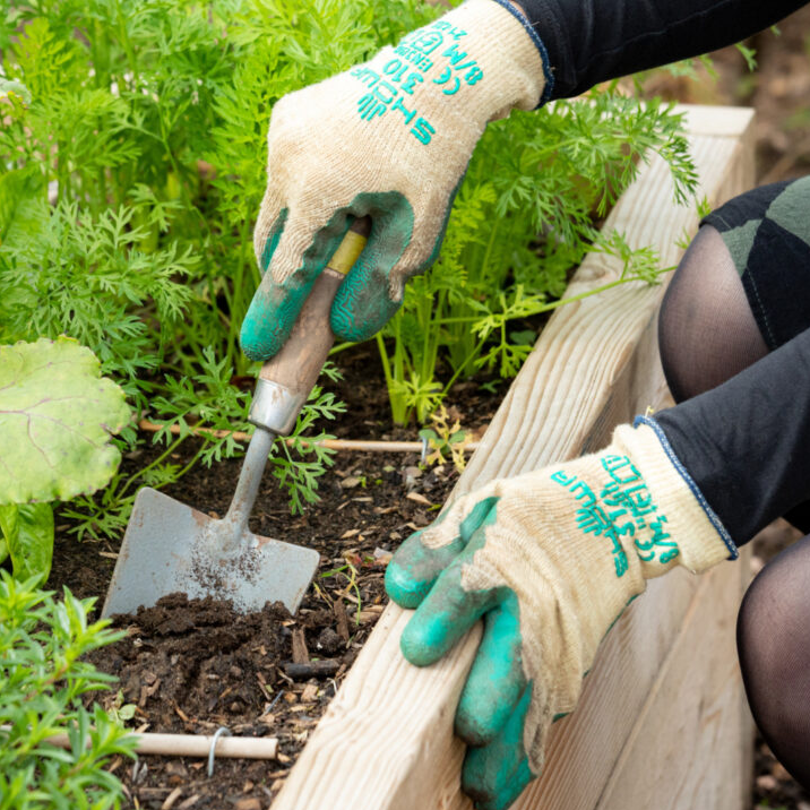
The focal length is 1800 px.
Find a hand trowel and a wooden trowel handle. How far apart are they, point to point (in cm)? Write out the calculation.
Hand trowel: at (227, 541), depth ≈ 94.9 cm
Wooden trowel handle: at (307, 337), depth ≈ 92.4 cm
Gap in the image plane ≈ 11.4 cm
Depth gap = 94.9 - 92.4 = 2.5 cm
Distance = √(gap in the image plane² + depth gap²) = √(11.4² + 2.5²) = 11.7 cm
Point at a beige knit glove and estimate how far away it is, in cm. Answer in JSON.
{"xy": [545, 586], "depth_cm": 83.2}
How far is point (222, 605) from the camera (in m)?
0.93
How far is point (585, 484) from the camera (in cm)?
86.0
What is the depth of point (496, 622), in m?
0.84
